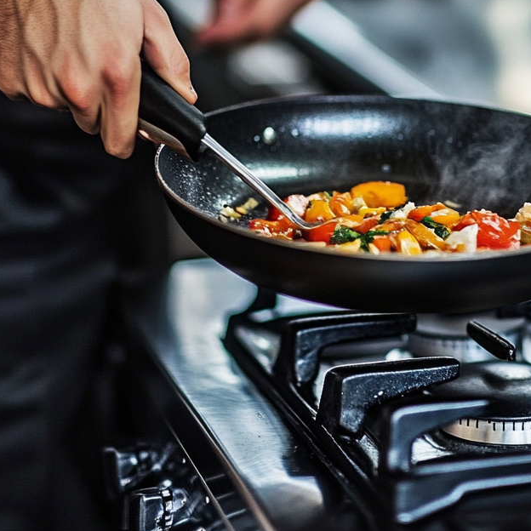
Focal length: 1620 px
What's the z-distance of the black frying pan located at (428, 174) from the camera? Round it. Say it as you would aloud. Forty-one inches.
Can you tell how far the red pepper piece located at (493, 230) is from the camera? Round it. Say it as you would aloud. Thirty-six inches.
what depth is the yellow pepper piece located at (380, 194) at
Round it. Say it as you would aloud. Thirty-nine inches.
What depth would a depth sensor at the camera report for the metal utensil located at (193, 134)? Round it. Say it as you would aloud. Thirty-four inches.
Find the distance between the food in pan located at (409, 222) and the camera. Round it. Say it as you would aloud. Thirty-seven inches.
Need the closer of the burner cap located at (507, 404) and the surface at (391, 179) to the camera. The burner cap located at (507, 404).
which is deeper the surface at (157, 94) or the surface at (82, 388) The surface at (82, 388).
